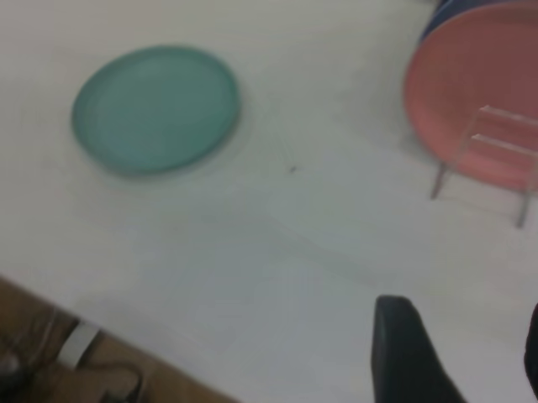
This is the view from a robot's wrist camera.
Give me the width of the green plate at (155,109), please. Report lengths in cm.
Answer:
My estimate is 20.5 cm.
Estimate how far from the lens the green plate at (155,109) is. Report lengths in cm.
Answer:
About 63.9 cm.
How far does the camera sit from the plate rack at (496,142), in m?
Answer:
Maybe 0.518 m.
